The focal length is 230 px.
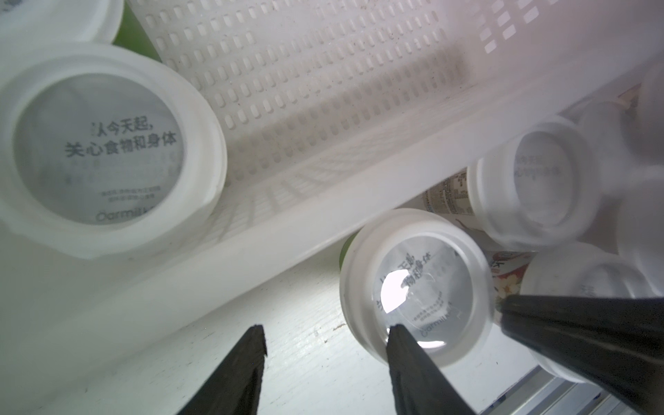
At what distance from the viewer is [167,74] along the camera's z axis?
0.280 feet

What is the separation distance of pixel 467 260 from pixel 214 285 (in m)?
0.109

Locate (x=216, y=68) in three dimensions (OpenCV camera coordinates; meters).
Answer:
(-0.079, -0.090, 0.165)

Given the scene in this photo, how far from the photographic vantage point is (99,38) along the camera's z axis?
0.087 m

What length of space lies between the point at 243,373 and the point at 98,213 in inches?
2.77

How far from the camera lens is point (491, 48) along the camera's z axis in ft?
0.622

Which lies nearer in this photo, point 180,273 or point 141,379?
point 180,273

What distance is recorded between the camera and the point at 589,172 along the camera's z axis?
12.7 centimetres

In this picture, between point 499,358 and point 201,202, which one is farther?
point 499,358

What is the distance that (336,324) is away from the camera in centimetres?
17.1

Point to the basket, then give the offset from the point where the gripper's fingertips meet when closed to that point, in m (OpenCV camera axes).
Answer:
(287, 233), offset (-0.012, -0.042, -0.027)

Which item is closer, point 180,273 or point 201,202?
point 180,273

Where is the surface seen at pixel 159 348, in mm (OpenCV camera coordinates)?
(-109, 88, 151)

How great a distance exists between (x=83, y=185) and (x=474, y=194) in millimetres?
167

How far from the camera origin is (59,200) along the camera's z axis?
0.077 meters

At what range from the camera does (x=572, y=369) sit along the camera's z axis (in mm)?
86

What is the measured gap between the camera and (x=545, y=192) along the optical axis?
13.1 cm

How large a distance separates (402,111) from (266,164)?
0.376ft
